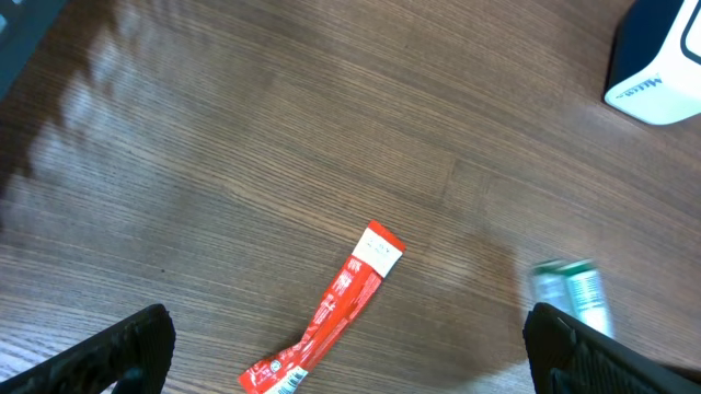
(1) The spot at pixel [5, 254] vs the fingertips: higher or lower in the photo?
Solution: higher
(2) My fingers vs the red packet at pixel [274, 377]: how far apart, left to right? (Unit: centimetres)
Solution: 5.1 to the left
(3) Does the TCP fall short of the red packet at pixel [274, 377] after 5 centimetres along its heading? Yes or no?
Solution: yes
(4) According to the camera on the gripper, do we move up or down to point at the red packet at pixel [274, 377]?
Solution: down
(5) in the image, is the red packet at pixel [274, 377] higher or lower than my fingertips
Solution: lower
